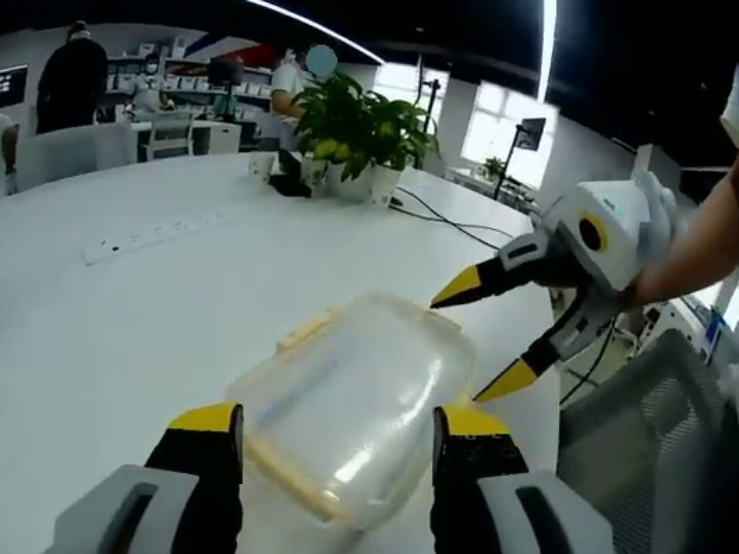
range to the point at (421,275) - 472 mm
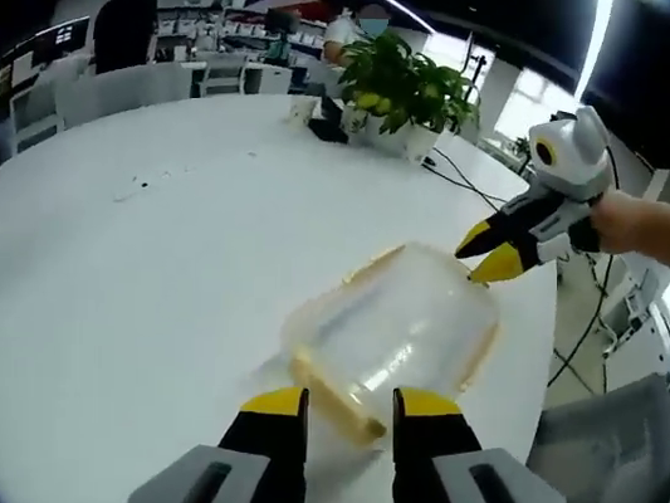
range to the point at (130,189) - 298 mm
